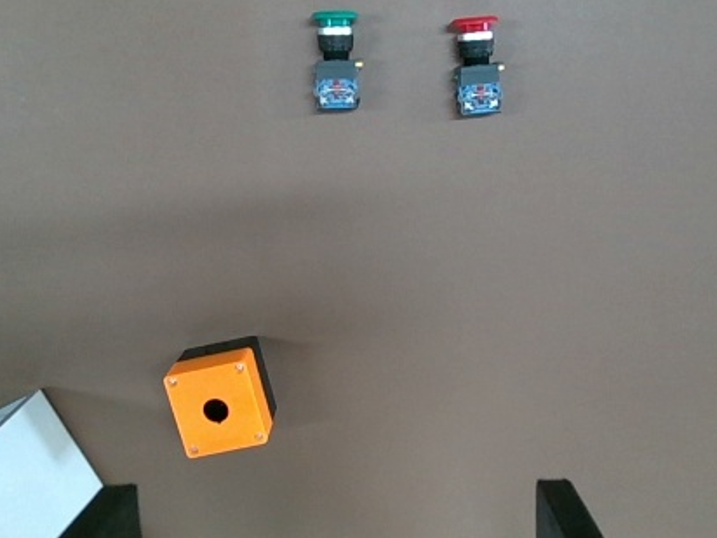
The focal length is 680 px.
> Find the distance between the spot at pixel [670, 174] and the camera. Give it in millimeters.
about 579 mm
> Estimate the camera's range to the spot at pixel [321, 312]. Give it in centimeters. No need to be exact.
about 62 cm
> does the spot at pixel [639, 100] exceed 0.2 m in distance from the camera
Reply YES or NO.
YES
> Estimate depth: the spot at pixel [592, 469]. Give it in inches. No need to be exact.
about 26 in
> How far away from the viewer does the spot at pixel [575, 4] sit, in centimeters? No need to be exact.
about 55 cm
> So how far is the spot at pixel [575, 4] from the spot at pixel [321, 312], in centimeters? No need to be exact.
about 35 cm
